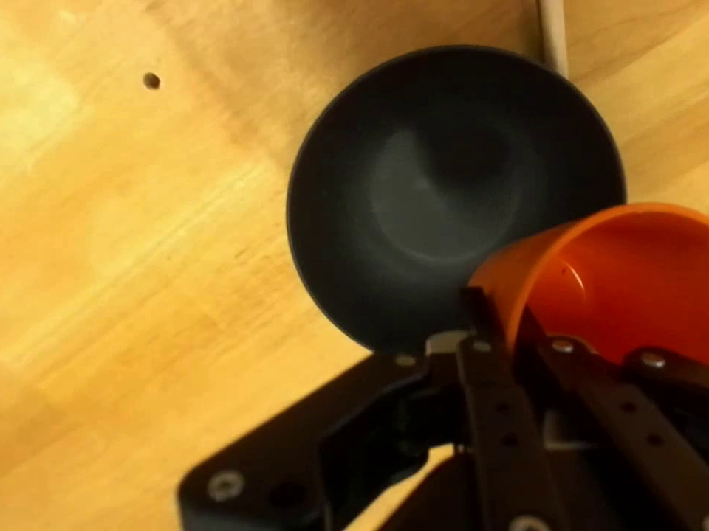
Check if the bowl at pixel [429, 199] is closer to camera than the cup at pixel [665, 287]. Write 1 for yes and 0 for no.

0

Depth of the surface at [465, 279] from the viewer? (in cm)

34.4 centimetres

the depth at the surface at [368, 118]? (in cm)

28.9 centimetres

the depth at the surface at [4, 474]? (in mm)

460 millimetres

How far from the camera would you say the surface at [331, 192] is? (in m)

0.306 metres

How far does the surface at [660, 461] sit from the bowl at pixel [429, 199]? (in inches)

10.3 inches

